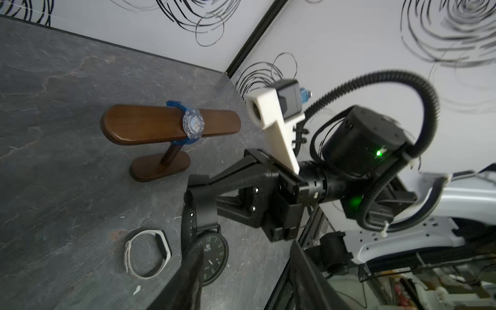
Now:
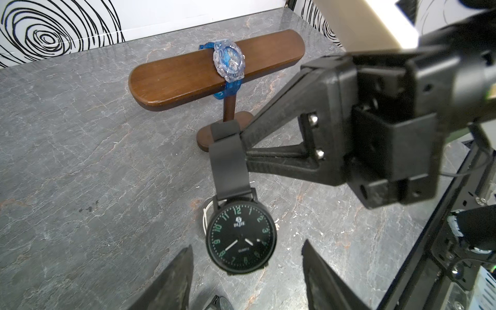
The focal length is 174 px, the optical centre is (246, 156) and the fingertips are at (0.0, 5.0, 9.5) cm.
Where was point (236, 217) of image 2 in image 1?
[206, 244]
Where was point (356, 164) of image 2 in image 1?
[269, 217]
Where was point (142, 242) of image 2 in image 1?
[34, 281]
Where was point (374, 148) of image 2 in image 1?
[279, 211]
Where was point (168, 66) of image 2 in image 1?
[145, 113]
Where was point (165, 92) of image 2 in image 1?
[137, 134]
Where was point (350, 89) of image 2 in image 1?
[274, 181]
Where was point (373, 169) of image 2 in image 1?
[277, 221]
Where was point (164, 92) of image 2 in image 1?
[136, 133]
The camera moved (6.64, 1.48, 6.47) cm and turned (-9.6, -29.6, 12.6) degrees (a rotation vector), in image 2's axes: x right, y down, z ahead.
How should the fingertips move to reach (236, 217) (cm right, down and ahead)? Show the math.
Match in image 1: (206, 244)
Lens distortion: small
With the camera's turn undone = (206, 244) rotated by (9.6, 29.6, -12.6) degrees = (314, 209)
Shift in x = 314 - 236 = 78 px
Pixels from centre = 314 - 246 = 68 px
Depth = (focal length * move right - pixels from centre * move ahead) / shift = (174 * 6.64 - 68 * 6.47) / 78 = (1155.36 - 439.96) / 78 = 715.4 / 78 = 9.2 cm
Right of the camera: about -0.5 cm
Down from the camera: about 3.0 cm
Offset = (right, down, depth) - fingertips = (-0.5, 3.0, 9.2) - (0.0, 5.0, 9.5) = (-0.5, -2.0, -0.3) cm
Between the fingers? no
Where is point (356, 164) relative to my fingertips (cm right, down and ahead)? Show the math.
Match in image 1: (269, 217)
Lens distortion: small, but non-square pixels can throw off triangulation
Estimated depth: about 9.8 cm
Right of the camera = (x - centre x) * depth / focal length = (356 - 246) * 9.8 / 174 = 6.2 cm
Down from the camera = (y - centre y) * depth / focal length = (164 - 156) * 9.8 / 174 = 0.5 cm
Offset = (right, down, depth) - fingertips = (6.2, 0.5, 9.8) - (0.0, 5.0, 9.5) = (6.2, -4.5, 0.3) cm
Between the fingers? no
